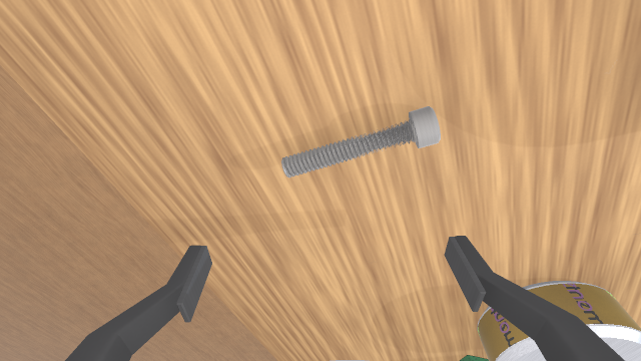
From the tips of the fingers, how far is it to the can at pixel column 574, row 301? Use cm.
14.9

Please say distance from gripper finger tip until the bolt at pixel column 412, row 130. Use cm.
6.4

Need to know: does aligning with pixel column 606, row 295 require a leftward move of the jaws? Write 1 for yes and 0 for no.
0

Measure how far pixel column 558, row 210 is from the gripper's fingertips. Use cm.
12.1

